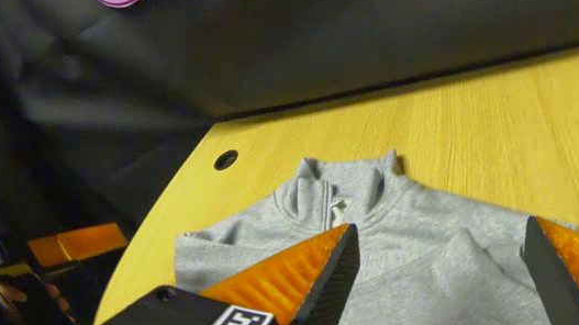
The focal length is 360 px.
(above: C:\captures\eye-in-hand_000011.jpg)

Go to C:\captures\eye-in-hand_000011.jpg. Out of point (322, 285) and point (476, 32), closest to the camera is point (322, 285).
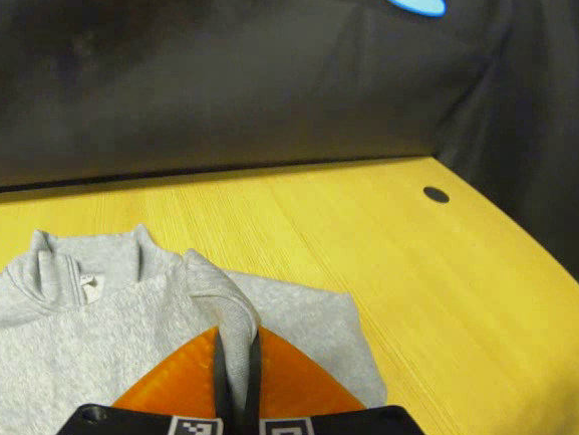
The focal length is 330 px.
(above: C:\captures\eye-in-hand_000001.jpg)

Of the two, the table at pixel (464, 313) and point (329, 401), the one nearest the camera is point (329, 401).
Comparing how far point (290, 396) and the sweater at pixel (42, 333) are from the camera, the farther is the sweater at pixel (42, 333).
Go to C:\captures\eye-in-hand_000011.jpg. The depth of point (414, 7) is 37 cm.
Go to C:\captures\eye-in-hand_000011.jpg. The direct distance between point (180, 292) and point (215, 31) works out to 49 cm.
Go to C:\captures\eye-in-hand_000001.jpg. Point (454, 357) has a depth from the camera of 29 cm.
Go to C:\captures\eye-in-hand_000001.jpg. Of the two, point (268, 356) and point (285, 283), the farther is point (285, 283).
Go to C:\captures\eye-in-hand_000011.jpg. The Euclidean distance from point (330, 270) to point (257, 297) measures 3 cm.
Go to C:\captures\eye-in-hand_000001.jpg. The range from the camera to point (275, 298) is 30 cm.
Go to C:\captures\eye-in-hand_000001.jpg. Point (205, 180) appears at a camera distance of 46 cm.
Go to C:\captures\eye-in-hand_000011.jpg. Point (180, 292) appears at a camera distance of 10 cm.
